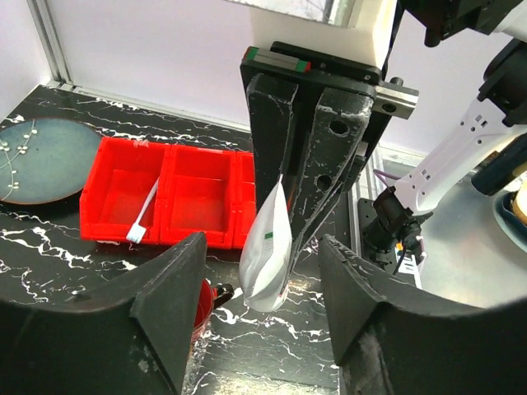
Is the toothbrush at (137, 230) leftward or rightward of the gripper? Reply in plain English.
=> Left, judging by the image.
